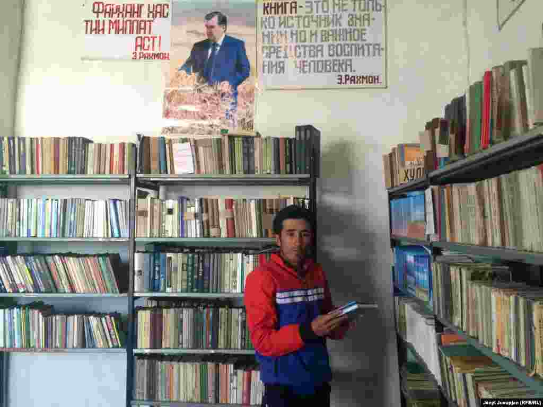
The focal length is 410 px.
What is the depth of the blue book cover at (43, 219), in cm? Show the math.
Endpoints: (44, 198), (42, 235)
Actual span ≈ 26.8 cm
Span in the image = sqrt((44 - 42)^2 + (235 - 198)^2) = 37 px
Distance from the camera = focal length * actual span / span in the image = 410 * 26.8 / 37 = 297.0 cm
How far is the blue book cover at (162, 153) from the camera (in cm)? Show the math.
Endpoints: (162, 137), (163, 173)
Actual span ≈ 25.0 cm
Span in the image = sqrt((163 - 162)^2 + (173 - 137)^2) = 36 px
Distance from the camera = focal length * actual span / span in the image = 410 * 25.0 / 36 = 284.7 cm
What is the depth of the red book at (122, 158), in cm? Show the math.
Endpoints: (122, 142), (122, 174)
Actual span ≈ 22.2 cm
Span in the image = 174 - 142 = 32 px
Distance from the camera = focal length * actual span / span in the image = 410 * 22.2 / 32 = 284.4 cm
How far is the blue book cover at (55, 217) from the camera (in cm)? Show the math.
Endpoints: (56, 199), (55, 235)
Actual span ≈ 25.9 cm
Span in the image = sqrt((56 - 55)^2 + (235 - 199)^2) = 36 px
Distance from the camera = focal length * actual span / span in the image = 410 * 25.9 / 36 = 295.0 cm
